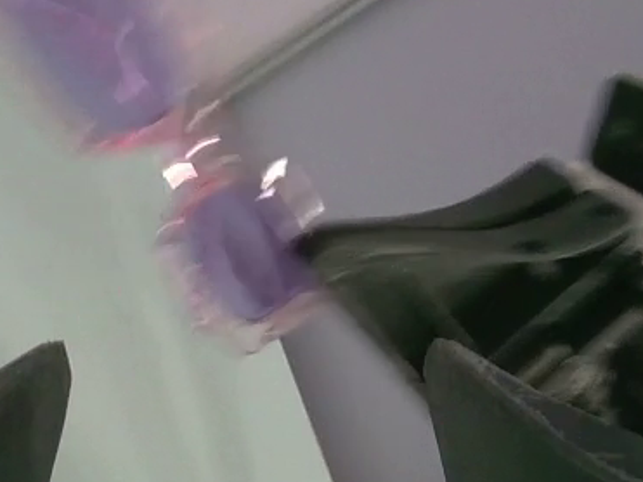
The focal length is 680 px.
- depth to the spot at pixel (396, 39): 0.956 m
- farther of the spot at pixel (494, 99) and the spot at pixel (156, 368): The spot at pixel (494, 99)
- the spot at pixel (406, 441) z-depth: 0.914 m
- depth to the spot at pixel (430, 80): 0.934 m
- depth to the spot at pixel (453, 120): 0.918 m
